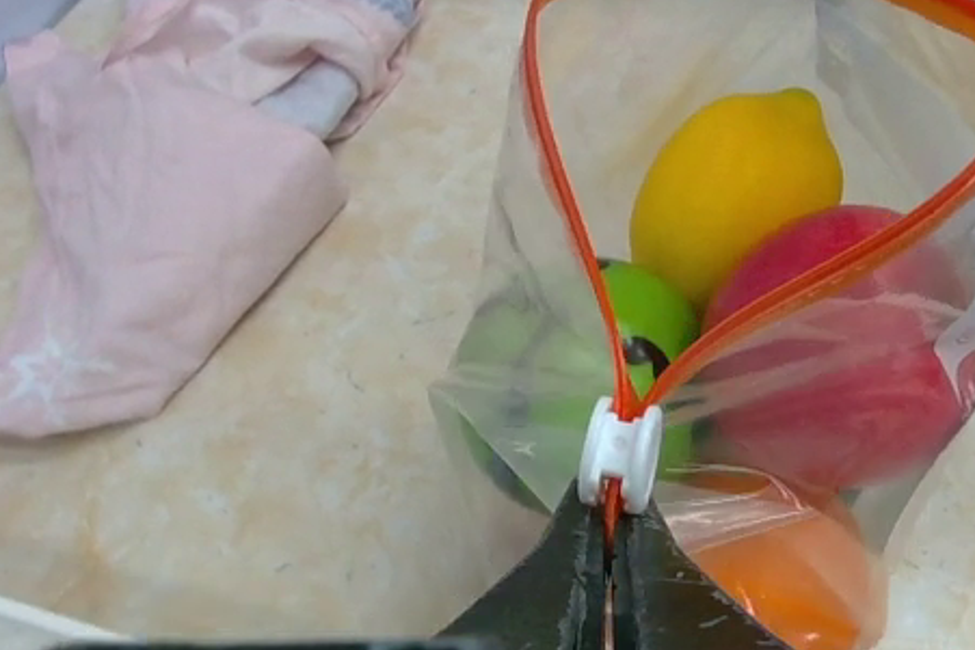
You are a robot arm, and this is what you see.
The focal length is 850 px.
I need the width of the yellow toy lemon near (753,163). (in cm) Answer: approx. 4.3 centimetres
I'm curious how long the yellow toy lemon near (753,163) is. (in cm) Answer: approx. 7.3 centimetres
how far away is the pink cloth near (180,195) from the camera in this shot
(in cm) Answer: approx. 43.4 centimetres
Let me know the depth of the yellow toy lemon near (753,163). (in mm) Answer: approx. 255 millimetres
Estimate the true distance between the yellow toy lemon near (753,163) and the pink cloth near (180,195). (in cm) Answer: approx. 32.2 centimetres
